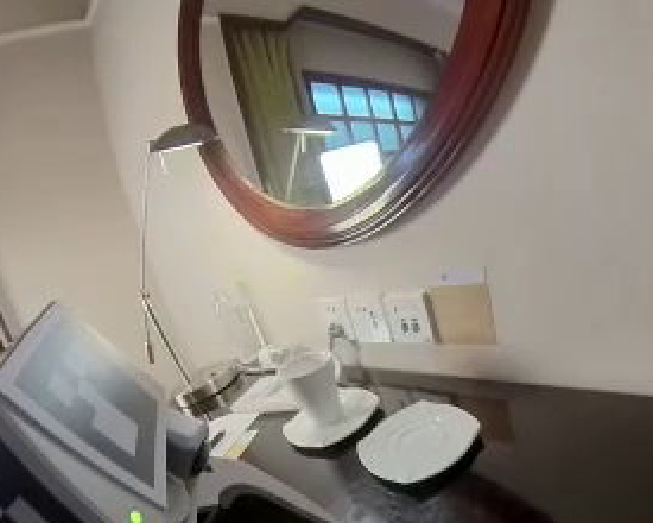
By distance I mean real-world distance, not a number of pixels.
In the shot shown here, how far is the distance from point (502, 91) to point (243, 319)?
0.816 meters

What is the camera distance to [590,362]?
35.6 cm

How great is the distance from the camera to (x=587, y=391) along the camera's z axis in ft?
1.162

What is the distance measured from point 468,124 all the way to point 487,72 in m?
0.063

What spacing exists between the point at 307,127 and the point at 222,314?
1.838 ft

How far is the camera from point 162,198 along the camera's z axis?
124.5cm

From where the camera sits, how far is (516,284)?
1.389ft

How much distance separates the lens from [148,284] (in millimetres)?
1526

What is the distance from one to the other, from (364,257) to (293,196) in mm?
186

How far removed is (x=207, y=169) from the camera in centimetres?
89.3

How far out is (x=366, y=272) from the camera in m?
0.630

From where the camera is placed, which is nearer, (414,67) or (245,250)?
(414,67)

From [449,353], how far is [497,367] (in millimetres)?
85

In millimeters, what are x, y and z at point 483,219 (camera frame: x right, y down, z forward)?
(195, -62, 444)

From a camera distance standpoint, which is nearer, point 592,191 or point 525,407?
point 592,191

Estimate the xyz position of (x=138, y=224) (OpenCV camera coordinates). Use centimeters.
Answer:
(-73.5, -17.1, 148.3)

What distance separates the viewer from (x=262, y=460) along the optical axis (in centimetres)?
48.6

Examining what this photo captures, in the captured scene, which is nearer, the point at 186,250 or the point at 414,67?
the point at 414,67

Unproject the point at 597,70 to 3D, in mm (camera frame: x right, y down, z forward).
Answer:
(251, -221, 306)

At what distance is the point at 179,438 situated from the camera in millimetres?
139

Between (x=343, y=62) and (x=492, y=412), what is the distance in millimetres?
541

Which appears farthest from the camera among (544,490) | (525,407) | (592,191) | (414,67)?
(414,67)

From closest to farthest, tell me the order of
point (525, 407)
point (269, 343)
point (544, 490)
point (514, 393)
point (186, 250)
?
point (544, 490) < point (525, 407) < point (514, 393) < point (269, 343) < point (186, 250)
